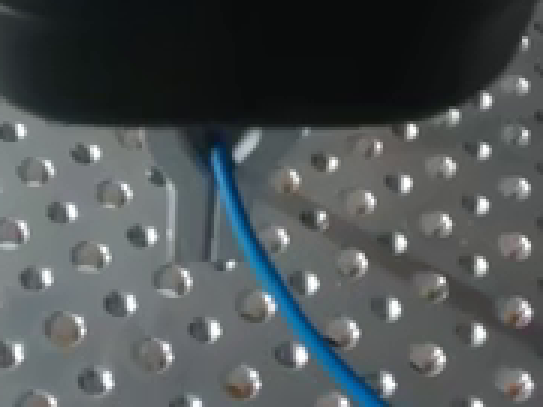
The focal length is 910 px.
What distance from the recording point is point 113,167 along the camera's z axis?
0.750ft

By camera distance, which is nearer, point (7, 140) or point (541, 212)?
point (7, 140)

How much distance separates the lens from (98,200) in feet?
0.727

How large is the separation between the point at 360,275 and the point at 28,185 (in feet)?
0.275

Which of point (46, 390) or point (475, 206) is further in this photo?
point (475, 206)

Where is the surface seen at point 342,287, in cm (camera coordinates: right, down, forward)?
(1.7, 2.0, 22.4)

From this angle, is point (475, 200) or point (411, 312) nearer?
point (411, 312)

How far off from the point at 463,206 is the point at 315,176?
0.039 m

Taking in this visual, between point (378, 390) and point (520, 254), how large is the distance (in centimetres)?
5.9

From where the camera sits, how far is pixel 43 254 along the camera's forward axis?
0.208 m

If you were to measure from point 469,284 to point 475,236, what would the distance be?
1.6 centimetres

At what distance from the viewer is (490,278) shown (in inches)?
9.31

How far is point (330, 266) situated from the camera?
0.744ft

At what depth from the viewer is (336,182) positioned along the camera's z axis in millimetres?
243

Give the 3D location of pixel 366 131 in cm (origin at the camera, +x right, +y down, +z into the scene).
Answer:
(2.6, -2.0, 25.6)

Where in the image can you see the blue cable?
(306,327)

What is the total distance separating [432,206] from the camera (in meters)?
0.246

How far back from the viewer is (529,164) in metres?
0.265
